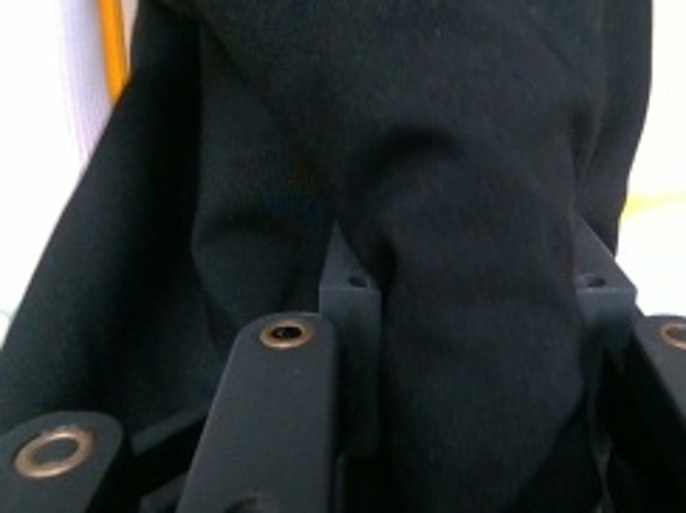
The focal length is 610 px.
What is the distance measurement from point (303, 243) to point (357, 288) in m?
0.04

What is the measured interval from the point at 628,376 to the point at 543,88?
0.04 metres

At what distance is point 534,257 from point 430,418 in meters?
0.03

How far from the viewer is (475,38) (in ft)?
0.27

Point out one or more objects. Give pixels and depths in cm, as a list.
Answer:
- black cloth [422,116]: 8.2 cm

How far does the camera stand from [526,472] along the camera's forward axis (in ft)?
0.24

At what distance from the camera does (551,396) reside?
74 mm

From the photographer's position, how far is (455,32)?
82 millimetres

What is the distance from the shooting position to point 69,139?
0.501ft

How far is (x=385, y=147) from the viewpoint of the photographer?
8.4cm

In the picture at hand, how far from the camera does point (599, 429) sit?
80 millimetres

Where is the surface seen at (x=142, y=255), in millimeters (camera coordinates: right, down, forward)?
(-41, 0, 132)

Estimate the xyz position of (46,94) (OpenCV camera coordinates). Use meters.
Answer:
(-0.072, -0.040, 0.157)

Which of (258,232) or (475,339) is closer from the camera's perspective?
(475,339)

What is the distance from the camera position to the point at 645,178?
0.502 ft

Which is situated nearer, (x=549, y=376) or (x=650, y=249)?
(x=549, y=376)

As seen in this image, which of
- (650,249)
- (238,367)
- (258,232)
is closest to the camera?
(238,367)

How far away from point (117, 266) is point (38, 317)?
17 millimetres
